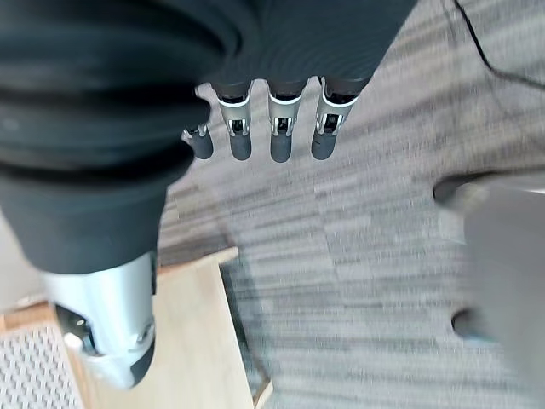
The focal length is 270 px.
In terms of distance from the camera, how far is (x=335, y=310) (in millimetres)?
608

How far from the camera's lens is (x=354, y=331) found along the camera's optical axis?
1.965 ft

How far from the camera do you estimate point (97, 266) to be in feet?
0.208

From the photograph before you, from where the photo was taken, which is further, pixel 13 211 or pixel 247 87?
pixel 247 87

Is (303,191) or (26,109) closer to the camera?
(26,109)

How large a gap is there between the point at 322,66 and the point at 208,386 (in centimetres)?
62.3

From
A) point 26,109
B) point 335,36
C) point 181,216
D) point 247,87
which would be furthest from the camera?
point 181,216

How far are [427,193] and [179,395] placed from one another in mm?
598

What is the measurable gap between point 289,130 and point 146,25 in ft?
0.438

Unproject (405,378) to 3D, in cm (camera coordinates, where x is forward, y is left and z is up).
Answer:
(57.4, -31.4, -34.9)

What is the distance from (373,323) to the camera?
1.907 feet

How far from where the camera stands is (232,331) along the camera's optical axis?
0.661 m

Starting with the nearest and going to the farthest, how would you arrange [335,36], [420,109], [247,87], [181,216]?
1. [335,36]
2. [247,87]
3. [420,109]
4. [181,216]

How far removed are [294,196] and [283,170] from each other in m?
0.063

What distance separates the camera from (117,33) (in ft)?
0.144

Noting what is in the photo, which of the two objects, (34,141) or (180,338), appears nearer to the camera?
(34,141)

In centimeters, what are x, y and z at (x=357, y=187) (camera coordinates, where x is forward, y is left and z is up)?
(56.3, -20.5, 6.2)

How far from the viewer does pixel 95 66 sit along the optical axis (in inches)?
1.77

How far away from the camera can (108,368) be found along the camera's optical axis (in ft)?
0.250

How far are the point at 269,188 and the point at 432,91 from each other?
0.364m

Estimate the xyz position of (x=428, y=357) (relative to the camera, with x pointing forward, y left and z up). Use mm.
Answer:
(546, -346, -289)

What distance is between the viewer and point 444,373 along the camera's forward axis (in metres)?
0.541
